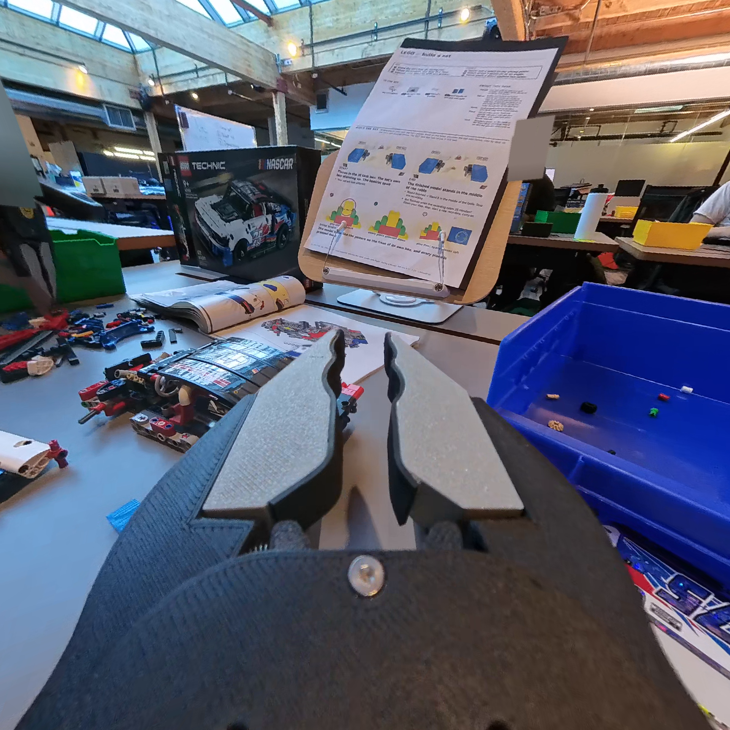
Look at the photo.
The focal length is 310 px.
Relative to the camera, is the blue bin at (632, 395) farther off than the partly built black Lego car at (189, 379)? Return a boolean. True
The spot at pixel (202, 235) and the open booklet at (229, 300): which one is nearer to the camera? The open booklet at (229, 300) is closer to the camera.
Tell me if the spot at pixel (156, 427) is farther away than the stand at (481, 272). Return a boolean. False
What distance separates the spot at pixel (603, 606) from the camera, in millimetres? It's roughly 50 millimetres from the lens.
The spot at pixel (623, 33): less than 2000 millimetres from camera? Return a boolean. False
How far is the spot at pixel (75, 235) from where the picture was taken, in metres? Approximately 0.655 metres.
